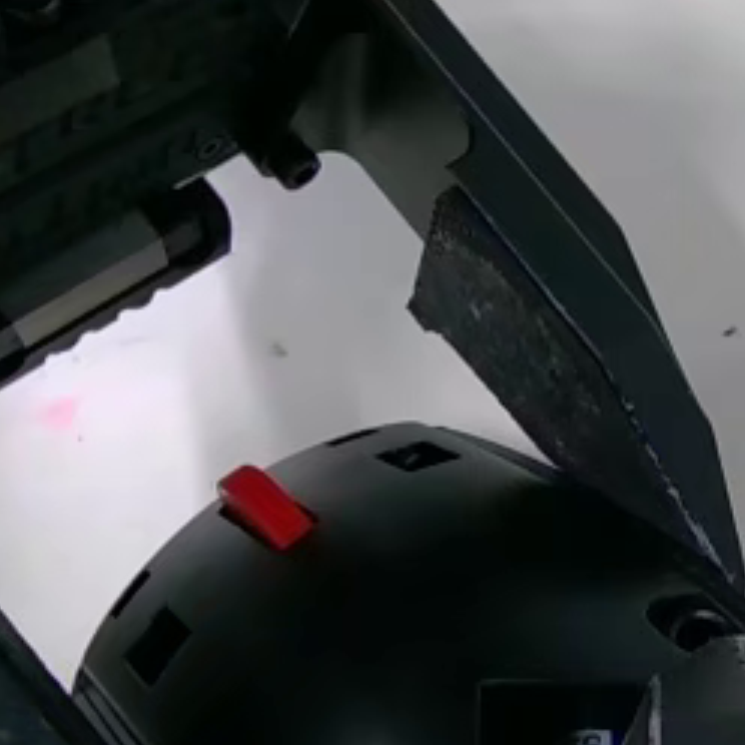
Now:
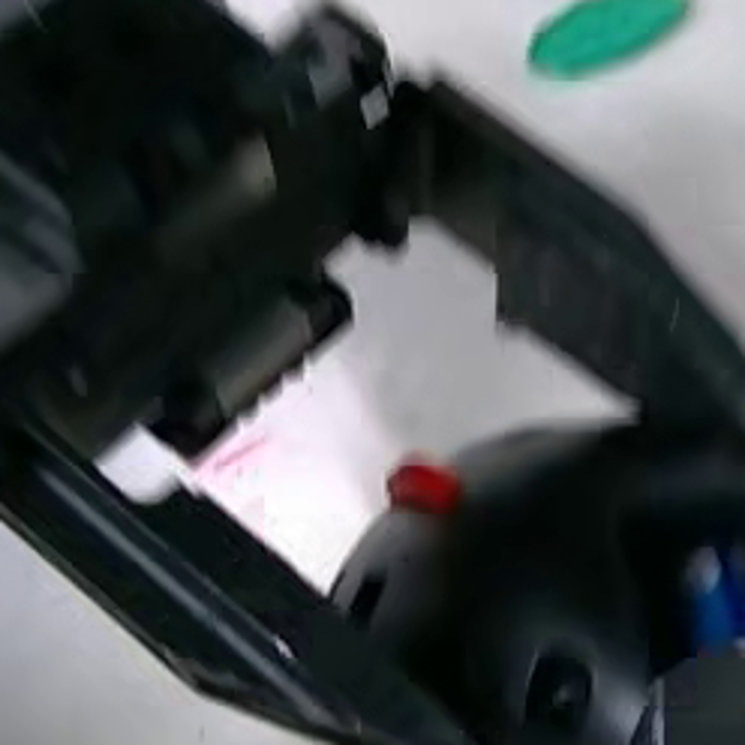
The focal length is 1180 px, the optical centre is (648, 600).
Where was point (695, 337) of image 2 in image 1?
[658, 410]
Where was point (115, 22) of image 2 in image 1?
out of view
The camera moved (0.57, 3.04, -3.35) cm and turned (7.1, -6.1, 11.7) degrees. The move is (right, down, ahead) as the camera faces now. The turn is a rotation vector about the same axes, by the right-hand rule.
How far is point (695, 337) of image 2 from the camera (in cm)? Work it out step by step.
Same point in image 1: (658, 410)
Lens distortion: small
Without the rotation = (658, 410) rotated by (-7.1, 6.1, -11.7) degrees = (759, 546)
Shift in y = 546 − 337 = 209 px
Pixels from centre = 546 − 600 = -54 px
Depth = (focal length × move down − pixels from centre × move ahead) ÷ shift = (1180 × 3.04 − (-54) × (-3.35)) ÷ 209 = (3587.2 − 180.9) ÷ 209 = 3406.3 ÷ 209 = 16.3 cm
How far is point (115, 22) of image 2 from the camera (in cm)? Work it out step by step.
Same point in image 1: out of view, so can't triangulate
Depth by eye ≈ 14.5 cm
